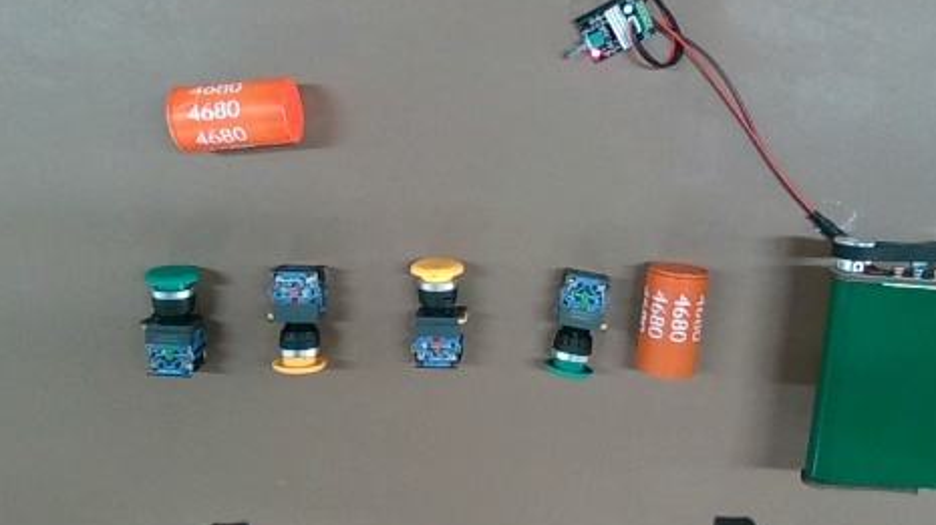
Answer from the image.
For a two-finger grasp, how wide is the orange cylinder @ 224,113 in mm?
approx. 44 mm
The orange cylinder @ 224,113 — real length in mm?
approx. 89 mm
